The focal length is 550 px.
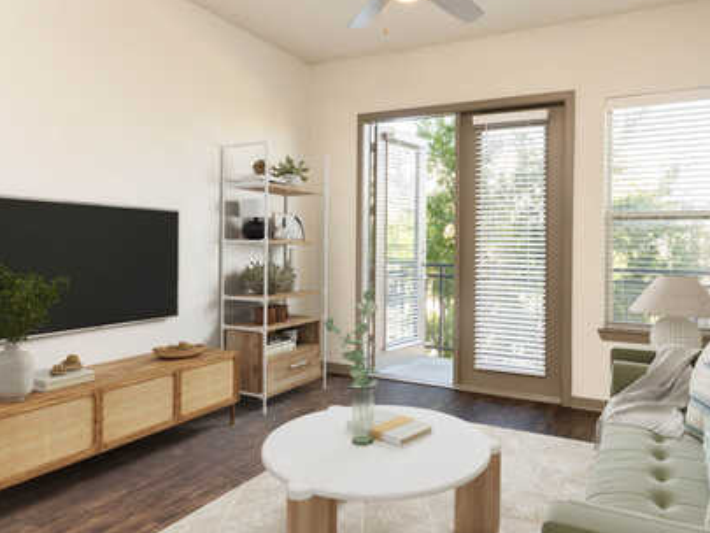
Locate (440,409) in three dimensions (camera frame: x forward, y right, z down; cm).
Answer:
(410, 65, 107)

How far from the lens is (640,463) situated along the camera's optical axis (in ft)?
6.33

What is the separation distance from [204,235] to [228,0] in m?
1.66

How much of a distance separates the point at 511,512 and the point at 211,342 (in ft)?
8.34

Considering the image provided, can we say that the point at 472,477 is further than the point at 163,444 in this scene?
No

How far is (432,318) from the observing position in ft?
20.4

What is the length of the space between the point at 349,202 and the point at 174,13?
6.72 feet

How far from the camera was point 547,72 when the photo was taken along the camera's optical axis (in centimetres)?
405

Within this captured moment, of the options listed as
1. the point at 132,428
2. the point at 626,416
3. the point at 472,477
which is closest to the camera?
the point at 472,477

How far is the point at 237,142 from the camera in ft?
14.2

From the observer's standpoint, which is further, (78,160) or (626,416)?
(78,160)

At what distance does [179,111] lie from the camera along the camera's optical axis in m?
3.85

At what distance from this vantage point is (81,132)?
324cm

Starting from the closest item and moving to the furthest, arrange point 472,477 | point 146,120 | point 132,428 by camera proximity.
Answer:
1. point 472,477
2. point 132,428
3. point 146,120

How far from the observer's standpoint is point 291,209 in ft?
16.2

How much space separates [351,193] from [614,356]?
2.77 m

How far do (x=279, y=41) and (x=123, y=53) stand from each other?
4.98 feet

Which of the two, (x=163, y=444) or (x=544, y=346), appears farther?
(x=544, y=346)

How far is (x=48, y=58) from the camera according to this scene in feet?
10.0

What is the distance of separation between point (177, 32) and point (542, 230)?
3021 millimetres

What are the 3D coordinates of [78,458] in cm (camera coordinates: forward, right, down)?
(278, -132, 92)

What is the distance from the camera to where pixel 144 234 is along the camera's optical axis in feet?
11.7

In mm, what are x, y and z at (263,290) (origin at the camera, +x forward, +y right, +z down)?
(4135, -664, 172)
